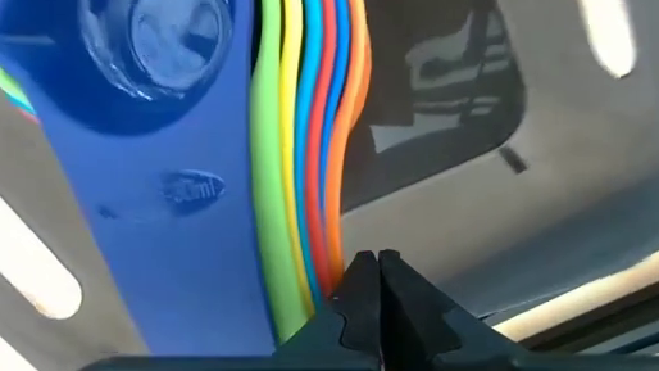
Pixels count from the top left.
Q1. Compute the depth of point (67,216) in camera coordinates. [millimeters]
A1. About 213 millimeters.

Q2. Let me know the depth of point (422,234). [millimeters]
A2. About 197 millimeters.

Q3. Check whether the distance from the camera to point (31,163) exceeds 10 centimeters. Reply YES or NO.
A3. YES.

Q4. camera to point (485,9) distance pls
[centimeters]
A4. About 15.7 centimeters.

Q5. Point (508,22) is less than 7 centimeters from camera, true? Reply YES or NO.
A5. NO.

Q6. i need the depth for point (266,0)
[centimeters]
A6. About 7.9 centimeters.

